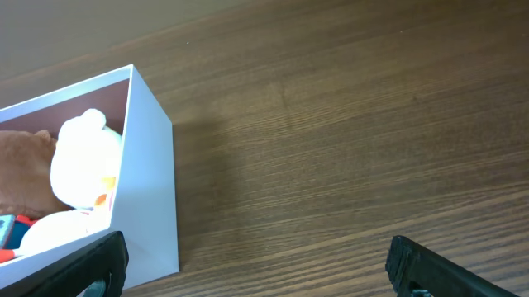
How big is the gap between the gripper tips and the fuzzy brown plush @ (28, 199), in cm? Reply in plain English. Distance from the claw tips to the fuzzy brown plush @ (28, 199) is estimated at 25.7 cm.
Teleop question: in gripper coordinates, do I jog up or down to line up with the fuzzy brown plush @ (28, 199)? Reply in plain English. In gripper coordinates, the vertical direction toward the fuzzy brown plush @ (28, 199) is down.
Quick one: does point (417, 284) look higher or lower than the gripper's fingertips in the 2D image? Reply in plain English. In the 2D image, point (417, 284) appears lower than the gripper's fingertips.
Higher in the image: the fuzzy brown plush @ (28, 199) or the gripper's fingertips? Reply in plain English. The fuzzy brown plush @ (28, 199) is higher in the image.
